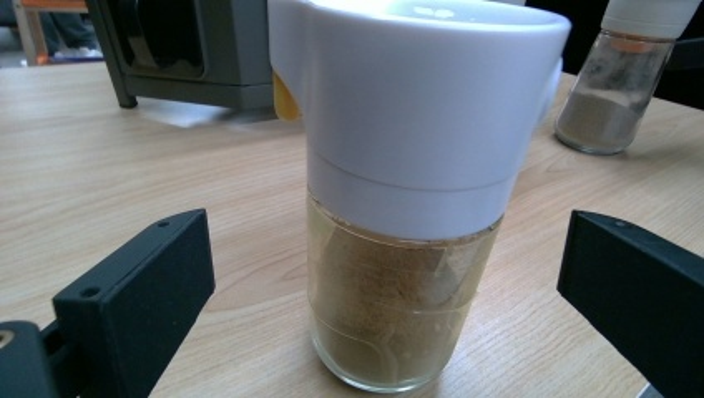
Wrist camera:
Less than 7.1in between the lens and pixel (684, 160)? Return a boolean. false
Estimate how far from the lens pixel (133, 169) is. around 283mm
